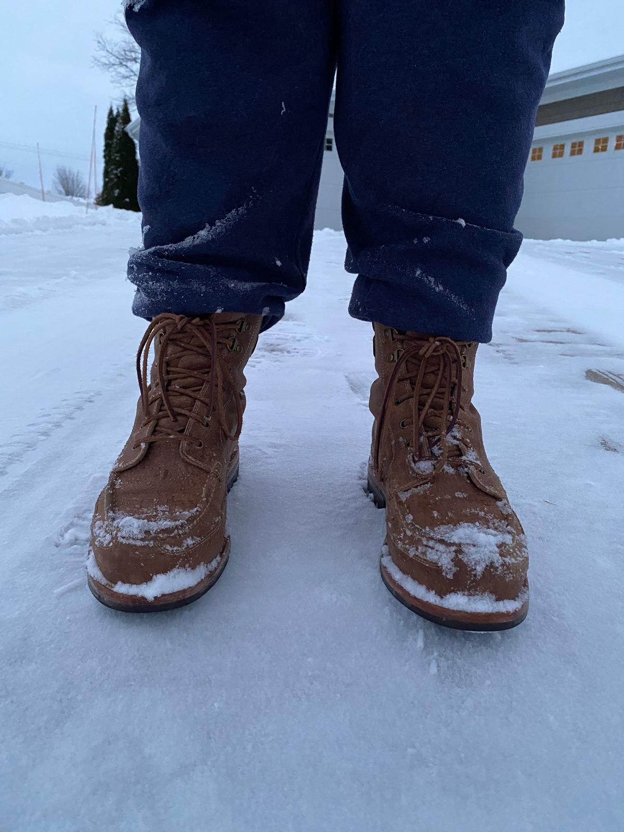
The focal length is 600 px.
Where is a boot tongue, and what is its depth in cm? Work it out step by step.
Location: (181, 379)
Opposite edges: (169, 432), (192, 333)
Size in pixels = sqrt((192 - 169)^2 + (432 - 333)^2) = 102 px
True size ≈ 9.4 cm
Distance = focal length * true size / size in pixels = 600 * 9.4 / 102 = 55.3 cm
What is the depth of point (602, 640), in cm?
45.0
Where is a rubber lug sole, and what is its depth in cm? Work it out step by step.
Location: (432, 609)
Opposite edges: (365, 489), (498, 631)
Size in pixels = sqrt((498 - 365)^2 + (631 - 489)^2) = 195 px
True size ≈ 14.4 cm
Distance = focal length * true size / size in pixels = 600 * 14.4 / 195 = 44.3 cm
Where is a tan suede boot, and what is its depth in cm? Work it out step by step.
Location: (441, 489)
Opposite edges: (403, 334), (476, 628)
Size in pixels = sqrt((476 - 403)^2 + (628 - 334)^2) = 303 px
True size ≈ 25.6 cm
Distance = focal length * true size / size in pixels = 600 * 25.6 / 303 = 50.7 cm
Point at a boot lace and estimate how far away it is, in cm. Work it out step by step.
Location: (428, 402)
Opposite edges: (423, 483), (426, 337)
Size in pixels = sqrt((426 - 423)^2 + (483 - 337)^2) = 146 px
True size ≈ 13.2 cm
Distance = focal length * true size / size in pixels = 600 * 13.2 / 146 = 54.2 cm
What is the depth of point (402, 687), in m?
0.412
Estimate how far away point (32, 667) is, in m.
0.413
